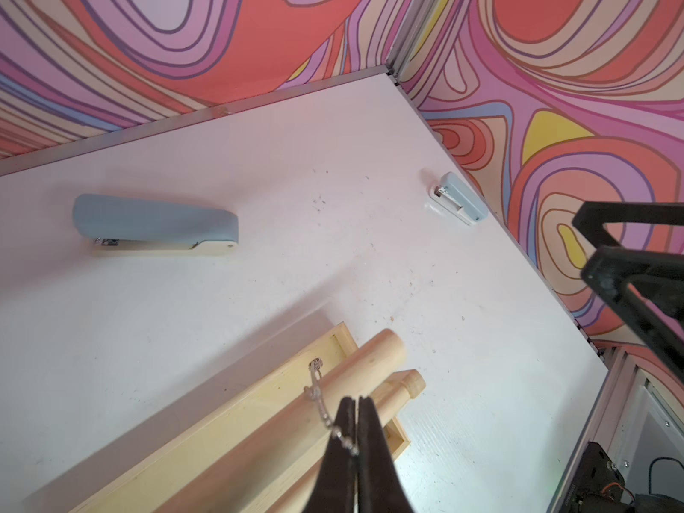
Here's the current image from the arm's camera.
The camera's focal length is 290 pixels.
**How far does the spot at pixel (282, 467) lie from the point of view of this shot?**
Around 11.0 cm.

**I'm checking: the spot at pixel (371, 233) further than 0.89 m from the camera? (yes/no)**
no

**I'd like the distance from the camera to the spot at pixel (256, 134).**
45.4 cm from the camera.

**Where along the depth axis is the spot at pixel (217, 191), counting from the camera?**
About 40.2 cm from the camera.

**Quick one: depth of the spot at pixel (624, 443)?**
It's 46.5 cm away.

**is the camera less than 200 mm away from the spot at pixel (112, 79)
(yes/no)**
no

